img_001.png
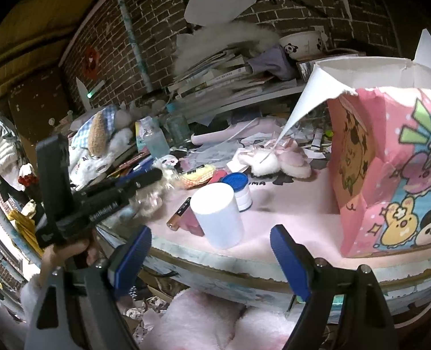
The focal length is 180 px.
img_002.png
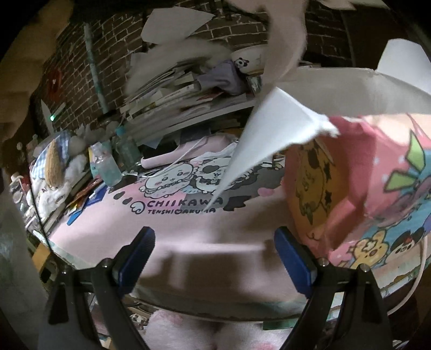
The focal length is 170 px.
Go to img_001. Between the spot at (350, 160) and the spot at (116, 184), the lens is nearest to the spot at (350, 160).
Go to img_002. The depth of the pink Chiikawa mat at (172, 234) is 18.6 cm.
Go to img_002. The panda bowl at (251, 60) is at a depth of 27.7 cm.
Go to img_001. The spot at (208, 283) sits 21.4 cm from the camera.
